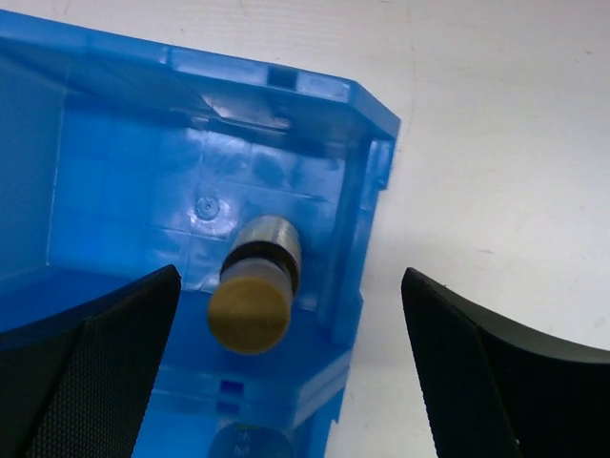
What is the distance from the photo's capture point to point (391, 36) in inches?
10.33

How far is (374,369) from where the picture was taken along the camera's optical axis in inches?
11.51

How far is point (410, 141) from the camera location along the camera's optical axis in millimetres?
272

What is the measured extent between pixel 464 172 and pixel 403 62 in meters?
0.091

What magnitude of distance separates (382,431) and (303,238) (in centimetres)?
17.1

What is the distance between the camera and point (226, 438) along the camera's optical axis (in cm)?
23.4

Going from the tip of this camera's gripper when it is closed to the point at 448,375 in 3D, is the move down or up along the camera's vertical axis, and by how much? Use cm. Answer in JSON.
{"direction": "down", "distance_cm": 2.2}

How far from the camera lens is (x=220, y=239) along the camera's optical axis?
274 mm

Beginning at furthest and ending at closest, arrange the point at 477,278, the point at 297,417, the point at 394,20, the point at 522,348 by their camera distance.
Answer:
the point at 477,278 → the point at 394,20 → the point at 297,417 → the point at 522,348

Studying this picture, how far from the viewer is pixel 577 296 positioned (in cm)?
28.9

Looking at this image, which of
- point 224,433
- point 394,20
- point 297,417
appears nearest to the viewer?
point 297,417

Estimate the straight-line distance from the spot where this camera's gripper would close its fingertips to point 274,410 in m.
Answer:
0.072

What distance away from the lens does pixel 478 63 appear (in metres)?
0.266

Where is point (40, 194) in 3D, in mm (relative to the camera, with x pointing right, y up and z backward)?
(-182, 28, -253)

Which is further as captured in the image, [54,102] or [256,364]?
[54,102]

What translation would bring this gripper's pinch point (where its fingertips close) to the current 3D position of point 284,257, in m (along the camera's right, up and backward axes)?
(-0.003, 0.007, -0.017)

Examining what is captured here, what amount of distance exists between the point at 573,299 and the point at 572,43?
190 mm

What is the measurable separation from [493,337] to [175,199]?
0.237 meters

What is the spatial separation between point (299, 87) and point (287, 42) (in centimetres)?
12.7

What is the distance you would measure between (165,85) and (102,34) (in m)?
0.037

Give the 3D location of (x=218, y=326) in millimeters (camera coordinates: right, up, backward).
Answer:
(-29, -31, -124)

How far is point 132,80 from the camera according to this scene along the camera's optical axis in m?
0.188

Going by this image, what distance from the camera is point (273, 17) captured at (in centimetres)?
25.9

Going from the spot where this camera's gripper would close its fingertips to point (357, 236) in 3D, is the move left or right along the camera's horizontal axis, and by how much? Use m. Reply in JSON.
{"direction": "right", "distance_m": 0.038}

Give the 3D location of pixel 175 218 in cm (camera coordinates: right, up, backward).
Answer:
(-9.4, 1.2, -27.2)

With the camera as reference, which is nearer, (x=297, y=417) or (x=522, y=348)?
(x=522, y=348)

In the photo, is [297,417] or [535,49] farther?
[535,49]
